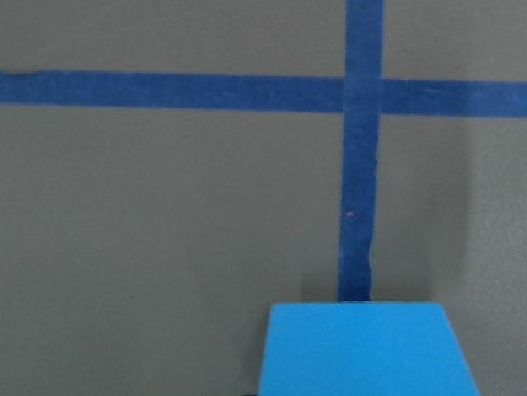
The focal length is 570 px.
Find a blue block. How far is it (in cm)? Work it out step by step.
Location: (337, 357)
Edge pixels: (264, 357), (463, 357)
Size in pixels = 463 - 264 = 199 px
Physical size ~ 4.6 cm
Distance from the camera = focal length * physical size / size in pixels = 570 * 4.6 / 199 = 13.2 cm
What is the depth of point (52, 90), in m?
0.159
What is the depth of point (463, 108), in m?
0.156
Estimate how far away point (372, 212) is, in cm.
16.3
